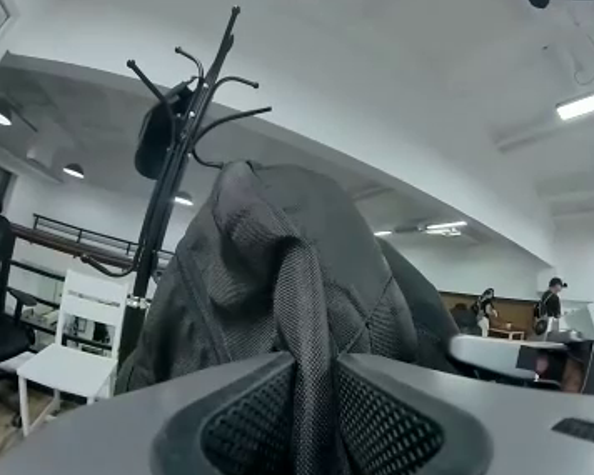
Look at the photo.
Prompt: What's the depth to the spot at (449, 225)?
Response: Approximately 512.7 centimetres.

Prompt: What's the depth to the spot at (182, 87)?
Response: Approximately 56.0 centimetres.

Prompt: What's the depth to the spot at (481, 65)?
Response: Approximately 195.0 centimetres.

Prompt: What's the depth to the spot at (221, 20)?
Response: Approximately 166.1 centimetres.

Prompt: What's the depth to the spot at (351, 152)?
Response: Approximately 197.3 centimetres.

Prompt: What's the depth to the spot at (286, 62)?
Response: Approximately 184.0 centimetres.

